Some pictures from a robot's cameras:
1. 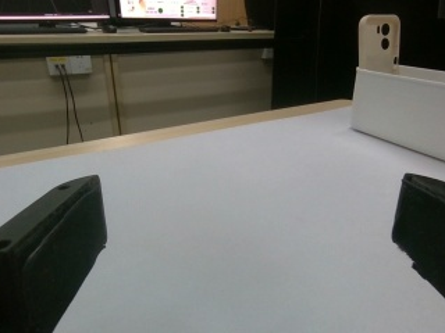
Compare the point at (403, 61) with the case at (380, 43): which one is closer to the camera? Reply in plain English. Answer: The case at (380, 43) is in front.
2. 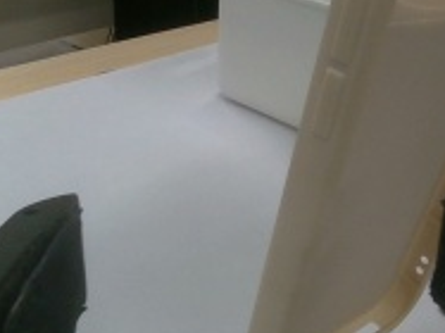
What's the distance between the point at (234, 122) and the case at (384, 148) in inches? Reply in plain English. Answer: Estimated: 10.0in.
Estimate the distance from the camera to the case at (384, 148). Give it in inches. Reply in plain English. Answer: Roughly 5.3in.
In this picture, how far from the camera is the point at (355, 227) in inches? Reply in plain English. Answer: Around 5.8in.
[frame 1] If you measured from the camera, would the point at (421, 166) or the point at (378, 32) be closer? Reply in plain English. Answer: It looks like the point at (421, 166) is nearer.
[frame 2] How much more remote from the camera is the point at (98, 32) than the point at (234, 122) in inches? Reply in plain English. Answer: 56.2in more distance.
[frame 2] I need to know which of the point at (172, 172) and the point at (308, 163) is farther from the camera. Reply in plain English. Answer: I think the point at (172, 172).
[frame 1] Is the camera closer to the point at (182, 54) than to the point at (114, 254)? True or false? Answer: False.
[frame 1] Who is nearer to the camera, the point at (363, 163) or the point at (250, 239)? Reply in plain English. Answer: The point at (250, 239) is nearer.
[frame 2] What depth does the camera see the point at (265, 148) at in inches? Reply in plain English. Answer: Around 14.0in.
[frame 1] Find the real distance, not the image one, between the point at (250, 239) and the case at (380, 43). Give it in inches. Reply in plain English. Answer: Roughly 15.7in in a straight line.
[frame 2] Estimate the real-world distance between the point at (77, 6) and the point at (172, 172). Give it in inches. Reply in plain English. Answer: Close to 61.0in.
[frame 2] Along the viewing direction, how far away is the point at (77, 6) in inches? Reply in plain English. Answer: 67.2in or so.
